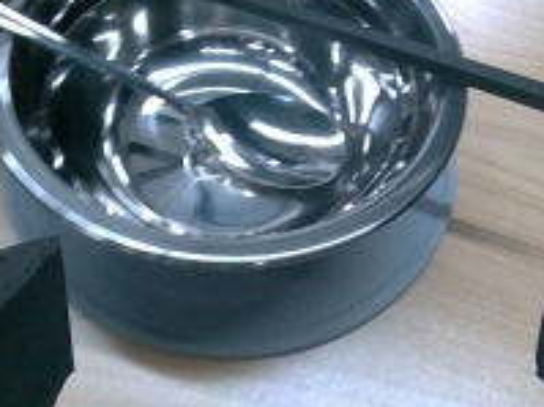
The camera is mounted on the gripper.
Operator: Range to the spot at pixel <449, 315>? Answer in centimeters.
Robot: about 18.7 centimetres
Operator: If I'm looking through this camera, how far away is the spot at pixel <318, 252>? Answer in centimeters.
Robot: about 14.2 centimetres
Operator: does the camera sit more than 40 centimetres from the spot at pixel <304, 378>
(yes/no)
Robot: no
Operator: If I'm looking through this camera, how far away is the spot at pixel <310, 50>? Answer in centimeters.
Robot: about 21.3 centimetres
Operator: Tell me which of the spot at pixel <189, 370> and the spot at pixel <348, 64> sits nearer to the lens.
Robot: the spot at pixel <189, 370>
Operator: Estimate the distance from the camera to the spot at pixel <157, 293>. Answer in centimeters.
Robot: about 17.9 centimetres
Operator: How far is it from the spot at pixel <310, 50> over to the spot at pixel <348, 64>? Answer in centimeters.
Robot: about 1.8 centimetres
Operator: Determine the distance from the spot at pixel <449, 315> to the spot at pixel <157, 293>. Answer in centimeters.
Robot: about 9.2 centimetres
